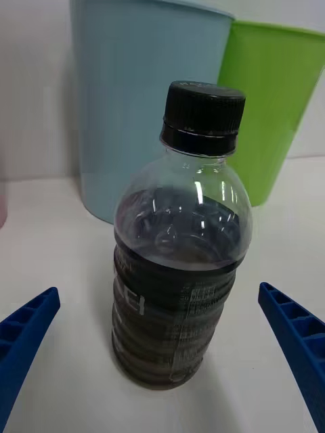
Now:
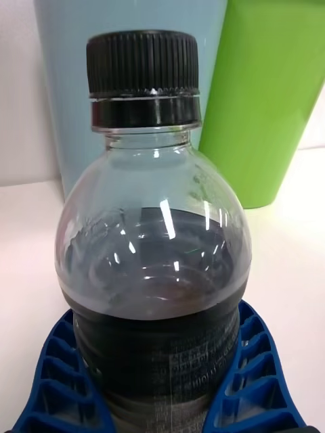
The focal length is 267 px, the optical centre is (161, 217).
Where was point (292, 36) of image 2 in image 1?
[283, 60]
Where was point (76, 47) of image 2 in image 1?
[108, 64]
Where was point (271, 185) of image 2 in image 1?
[264, 186]
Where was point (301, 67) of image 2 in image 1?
[290, 86]
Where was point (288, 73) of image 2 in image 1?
[279, 90]
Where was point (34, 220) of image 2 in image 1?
[55, 209]
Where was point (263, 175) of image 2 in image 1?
[257, 177]
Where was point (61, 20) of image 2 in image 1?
[98, 43]
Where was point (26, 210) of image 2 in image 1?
[48, 201]
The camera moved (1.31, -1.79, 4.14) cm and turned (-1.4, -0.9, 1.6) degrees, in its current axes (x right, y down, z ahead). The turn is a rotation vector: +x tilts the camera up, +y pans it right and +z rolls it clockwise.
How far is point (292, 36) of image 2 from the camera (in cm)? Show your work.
In image 1: (283, 60)
Lens distortion: small
With the camera's turn undone = (283, 60) rotated by (1.4, 0.9, -1.6) degrees = (285, 46)
Parallax in y = 46 − 36 = 10 px
Pixels from centre = 46 − 217 = -171 px
Depth = (focal length × move down − pixels from centre × move ahead) ÷ parallax = (267 × (-1.79) − (-171) × 4.14) ÷ 10 = (-477.93 − (-707.94)) ÷ 10 = 230.01 ÷ 10 = 23.0 cm
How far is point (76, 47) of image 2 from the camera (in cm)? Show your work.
In image 1: (108, 64)
Lens distortion: small
With the camera's turn undone = (108, 64) rotated by (1.4, 0.9, -1.6) degrees = (107, 57)
Parallax in x = 107 − 76 = 31 px
Pixels from centre = 107 − 161 = -54 px
Depth = (focal length × move right − pixels from centre × move ahead) ÷ parallax = (267 × 1.31 − (-54) × 4.14) ÷ 31 = (349.77 − (-223.56)) ÷ 31 = 573.33 ÷ 31 = 18.5 cm
